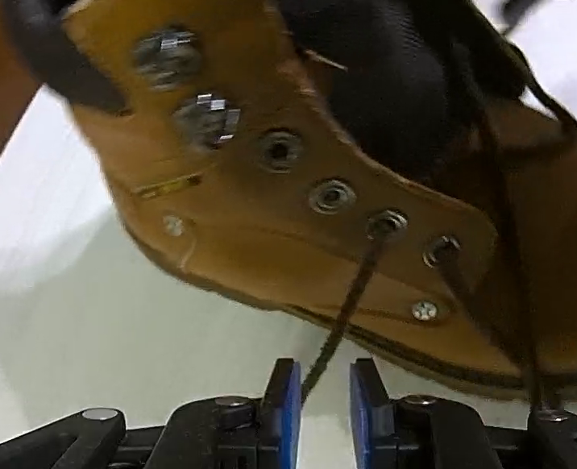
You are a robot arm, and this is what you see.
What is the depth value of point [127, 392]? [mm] Close to 269 millimetres.
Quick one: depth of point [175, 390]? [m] The camera is 0.266 metres from point [175, 390].
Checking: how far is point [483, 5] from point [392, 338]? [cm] Around 22.9 centimetres.
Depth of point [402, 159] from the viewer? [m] Its depth is about 0.193 metres.
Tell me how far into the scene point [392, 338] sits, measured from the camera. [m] Maybe 0.233 metres.
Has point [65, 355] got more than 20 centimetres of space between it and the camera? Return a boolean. true
